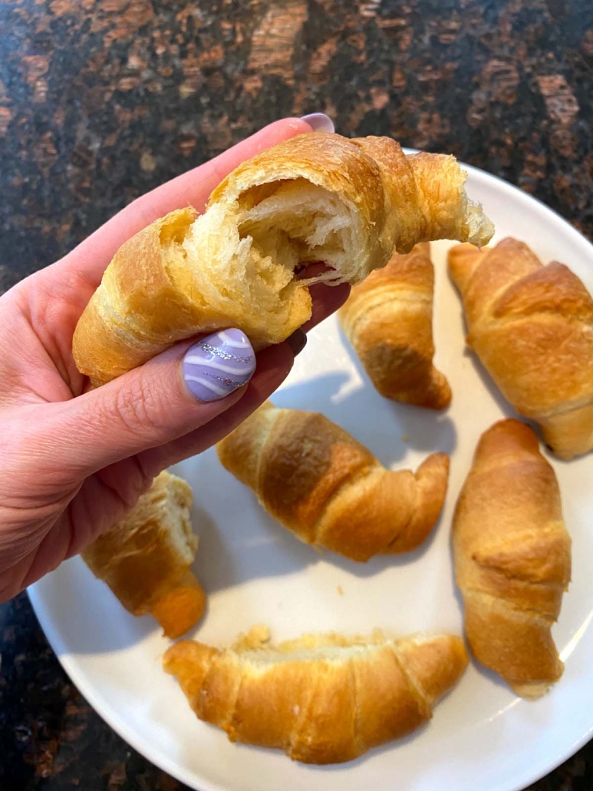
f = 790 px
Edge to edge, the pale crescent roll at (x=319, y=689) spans 2.1 in.
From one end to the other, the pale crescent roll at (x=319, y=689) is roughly 3.8 in.
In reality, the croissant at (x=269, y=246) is 1.6 in wide.
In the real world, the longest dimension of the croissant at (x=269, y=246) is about 4.0 in.
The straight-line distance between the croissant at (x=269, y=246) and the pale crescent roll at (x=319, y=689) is 6.3 in.
